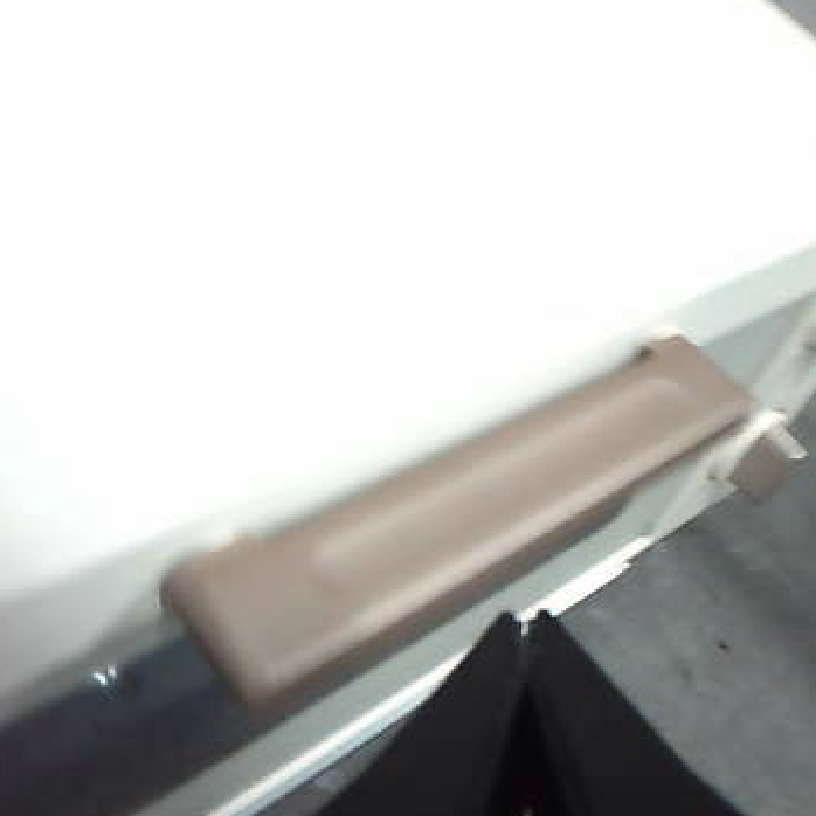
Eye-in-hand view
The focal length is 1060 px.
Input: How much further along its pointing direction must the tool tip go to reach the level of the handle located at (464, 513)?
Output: Approximately 7.4 cm.
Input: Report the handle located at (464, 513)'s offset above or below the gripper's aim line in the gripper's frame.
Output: Down 2.2 cm.
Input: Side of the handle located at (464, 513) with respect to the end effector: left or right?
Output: Left.
